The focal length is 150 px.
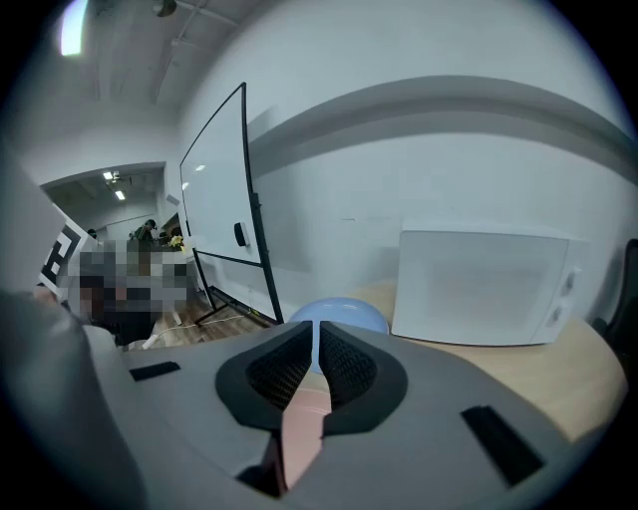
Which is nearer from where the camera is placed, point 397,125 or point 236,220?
point 397,125

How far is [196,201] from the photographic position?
93.6 cm

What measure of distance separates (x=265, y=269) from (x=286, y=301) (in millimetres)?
578

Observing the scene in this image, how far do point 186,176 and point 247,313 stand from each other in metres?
1.48

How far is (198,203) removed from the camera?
91.8 cm

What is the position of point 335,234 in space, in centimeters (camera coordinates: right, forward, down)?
(9.7, 76.1, -8.2)

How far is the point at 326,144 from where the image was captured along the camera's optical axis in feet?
2.11

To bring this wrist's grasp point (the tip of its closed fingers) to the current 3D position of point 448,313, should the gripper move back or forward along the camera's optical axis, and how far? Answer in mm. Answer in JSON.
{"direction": "forward", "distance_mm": 115}

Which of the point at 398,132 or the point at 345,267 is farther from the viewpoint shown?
the point at 345,267

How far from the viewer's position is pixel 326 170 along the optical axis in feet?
2.25

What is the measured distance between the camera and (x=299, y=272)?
3.178ft

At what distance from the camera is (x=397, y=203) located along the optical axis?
566 mm

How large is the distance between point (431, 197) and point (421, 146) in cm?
20.6

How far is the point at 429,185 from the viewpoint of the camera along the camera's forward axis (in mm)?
479

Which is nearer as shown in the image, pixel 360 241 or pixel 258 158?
pixel 360 241

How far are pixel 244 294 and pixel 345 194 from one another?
143.5 centimetres

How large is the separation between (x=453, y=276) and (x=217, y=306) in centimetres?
221.0

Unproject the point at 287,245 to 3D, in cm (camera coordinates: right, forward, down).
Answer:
(-18.8, 96.5, -3.3)

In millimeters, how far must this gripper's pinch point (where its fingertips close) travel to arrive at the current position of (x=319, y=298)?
862

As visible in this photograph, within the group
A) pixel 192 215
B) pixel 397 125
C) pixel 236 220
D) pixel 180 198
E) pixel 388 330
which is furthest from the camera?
pixel 180 198

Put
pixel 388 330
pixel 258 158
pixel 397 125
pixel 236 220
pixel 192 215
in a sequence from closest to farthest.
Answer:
pixel 388 330
pixel 397 125
pixel 236 220
pixel 258 158
pixel 192 215

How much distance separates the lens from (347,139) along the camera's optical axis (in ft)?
1.93

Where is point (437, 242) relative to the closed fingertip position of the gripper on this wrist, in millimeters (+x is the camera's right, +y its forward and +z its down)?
(205, 102, -66)

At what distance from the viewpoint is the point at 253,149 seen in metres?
0.79

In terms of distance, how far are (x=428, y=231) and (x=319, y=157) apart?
0.66m

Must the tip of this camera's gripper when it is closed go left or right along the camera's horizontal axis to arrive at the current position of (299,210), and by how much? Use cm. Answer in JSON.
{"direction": "left", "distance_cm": 9.0}

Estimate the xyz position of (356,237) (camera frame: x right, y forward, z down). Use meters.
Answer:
(0.191, 0.705, -0.063)
